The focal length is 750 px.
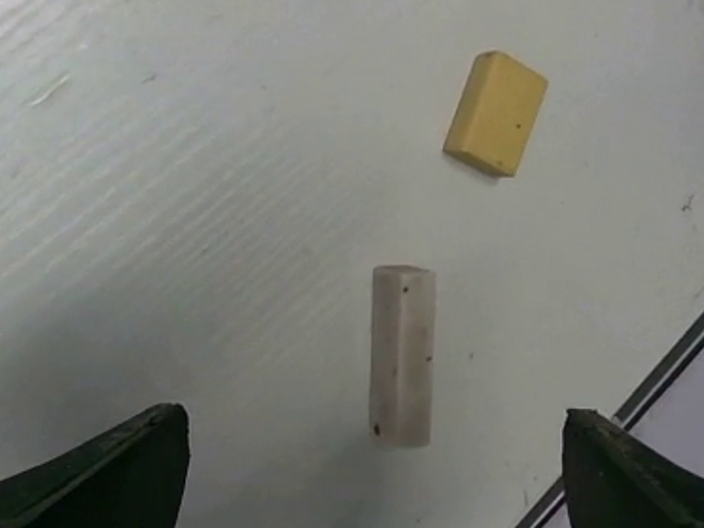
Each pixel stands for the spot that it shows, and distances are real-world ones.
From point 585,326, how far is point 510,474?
0.061m

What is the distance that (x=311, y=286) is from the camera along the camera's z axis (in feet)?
0.729

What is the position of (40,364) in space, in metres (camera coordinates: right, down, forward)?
(-0.080, 0.026, 0.194)

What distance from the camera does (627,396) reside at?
11.11 inches

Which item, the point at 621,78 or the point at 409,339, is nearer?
the point at 409,339

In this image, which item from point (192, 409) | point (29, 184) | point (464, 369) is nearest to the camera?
point (29, 184)

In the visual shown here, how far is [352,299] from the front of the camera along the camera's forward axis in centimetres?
22.8

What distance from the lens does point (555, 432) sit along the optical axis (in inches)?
10.59

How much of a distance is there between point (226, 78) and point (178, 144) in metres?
0.022

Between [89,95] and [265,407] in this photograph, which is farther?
[265,407]

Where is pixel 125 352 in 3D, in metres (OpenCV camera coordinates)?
(-0.060, 0.024, 0.202)

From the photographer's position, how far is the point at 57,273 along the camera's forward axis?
0.193 m

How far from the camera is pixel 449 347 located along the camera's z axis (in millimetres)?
245

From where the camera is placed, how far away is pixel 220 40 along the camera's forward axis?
0.204 meters

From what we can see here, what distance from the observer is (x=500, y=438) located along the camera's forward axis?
0.847 feet

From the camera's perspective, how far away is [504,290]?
25.1cm

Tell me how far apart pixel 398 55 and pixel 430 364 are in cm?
9.2

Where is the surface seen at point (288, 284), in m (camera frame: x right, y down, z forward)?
(-0.018, 0.006, 0.219)

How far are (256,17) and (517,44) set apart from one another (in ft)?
0.282

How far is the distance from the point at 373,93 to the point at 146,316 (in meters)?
0.091

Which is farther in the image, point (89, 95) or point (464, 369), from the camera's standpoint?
point (464, 369)

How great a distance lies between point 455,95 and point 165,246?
10.0 cm

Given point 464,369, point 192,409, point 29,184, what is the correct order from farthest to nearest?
point 464,369 → point 192,409 → point 29,184
